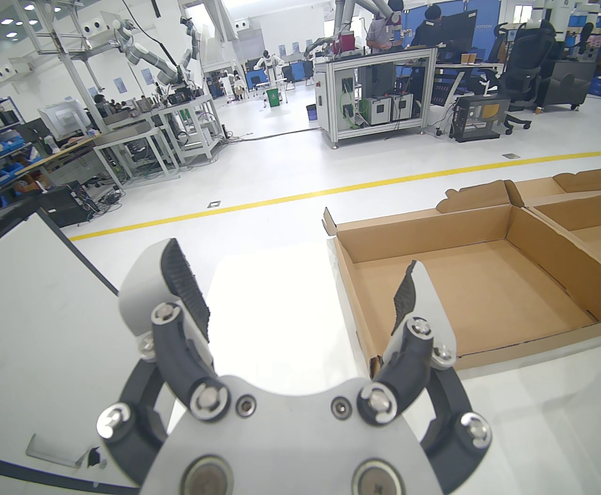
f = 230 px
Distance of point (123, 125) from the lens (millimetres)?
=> Around 3183 mm
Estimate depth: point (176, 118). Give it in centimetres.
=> Around 347.4 cm
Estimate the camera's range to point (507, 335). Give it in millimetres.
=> Around 265 mm
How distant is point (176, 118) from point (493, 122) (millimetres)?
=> Around 4379 mm
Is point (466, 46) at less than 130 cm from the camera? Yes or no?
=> No
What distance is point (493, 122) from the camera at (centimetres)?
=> Around 243.7 cm
